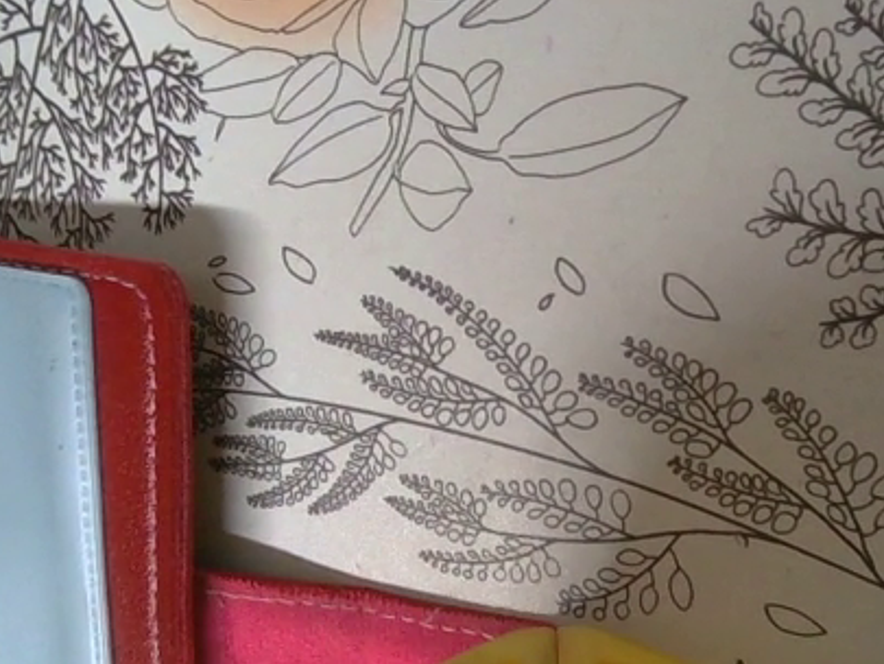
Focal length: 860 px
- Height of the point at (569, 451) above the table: 0.0 cm
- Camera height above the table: 8.9 cm
